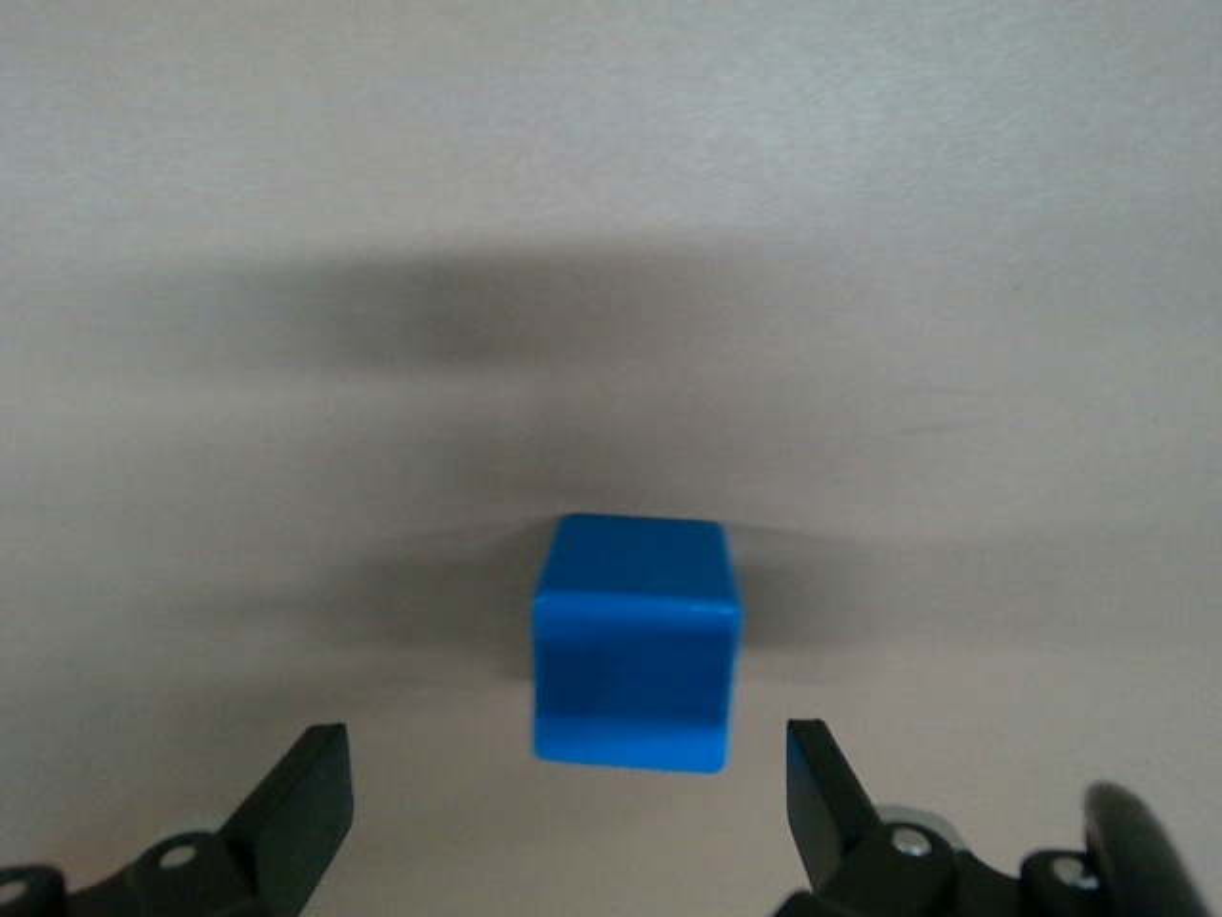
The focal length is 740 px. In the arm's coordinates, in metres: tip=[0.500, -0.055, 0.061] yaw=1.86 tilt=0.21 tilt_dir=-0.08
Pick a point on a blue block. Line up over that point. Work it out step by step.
Blue block: pixel (638, 616)
Spot straight below the gripper: (575, 684)
Error right in the image ≈ 0.015 m
Error up in the image ≈ 0.019 m
Image right, in the arm's axes = (cos(yaw), sin(yaw)) = (cos(1.86), sin(1.86)) = (-0.285, 0.958)
Image up, in the arm's axes = (-sin(yaw), cos(yaw)) = (-0.958, -0.285)
Move = error right * image right + error up * image up = 0.015 * (-0.285, 0.958) + 0.019 * (-0.958, -0.285) = (-0.022, 0.009) m
Target = tip + move = (0.500, -0.055) + (-0.022, 0.009) = (0.478, -0.046) m
Distance to move = sqrt((-0.022)^2 + 0.009^2) = 0.024 m
Lined up before the move (within 0.02 m)? 0.024 >= 0.02, so no
